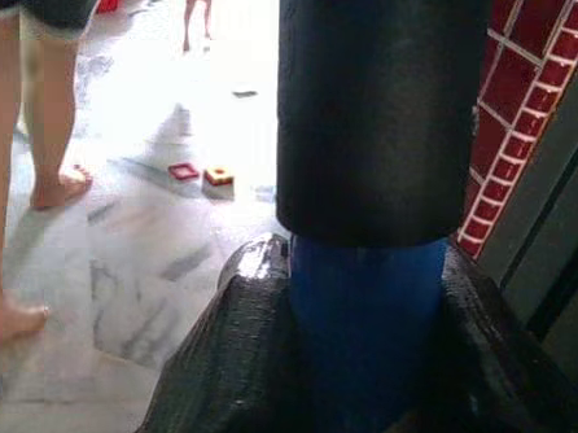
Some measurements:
### what depth is the blue dustpan handle located at (364, 306) at
Use mm.
Approx. 64 mm.

### what depth is the point at (36, 237) at
Use mm.
Approx. 1229 mm.

### what depth is the point at (552, 224) at
Use mm.
Approx. 451 mm.

### what depth is the point at (399, 244) at
Use mm.
Approx. 62 mm.

### what depth is the point at (522, 249) at
Use mm.
Approx. 469 mm.

### what depth is the point at (58, 33) at
Use mm.
Approx. 895 mm.

### which one is more distant the point at (406, 353) or the point at (163, 307)
The point at (163, 307).

### What is the true 3D distance from the point at (406, 353) to the blue dustpan handle located at (364, 306), in mm?
Approx. 10 mm.

